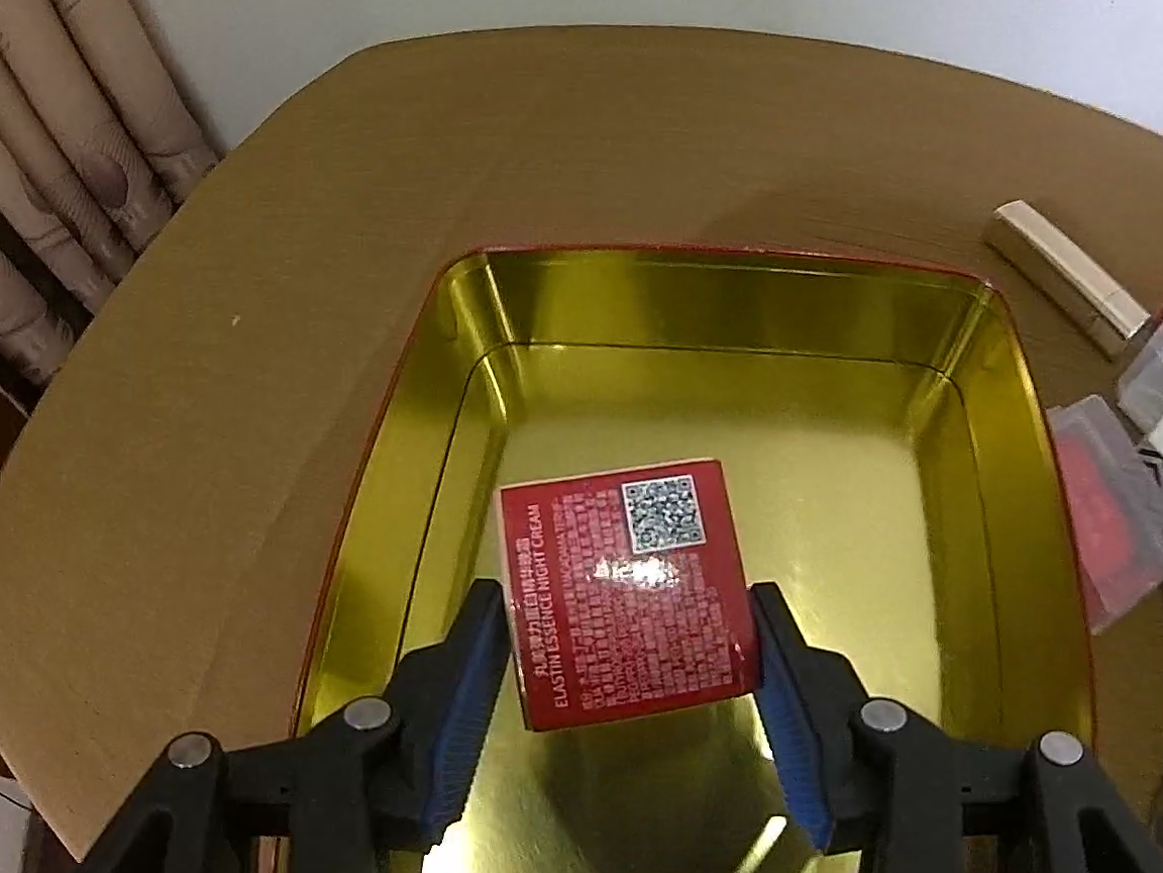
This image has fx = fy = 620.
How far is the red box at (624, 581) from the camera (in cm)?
11.2
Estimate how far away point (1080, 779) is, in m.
0.056
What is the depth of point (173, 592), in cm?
18.9
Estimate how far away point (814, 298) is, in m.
0.178
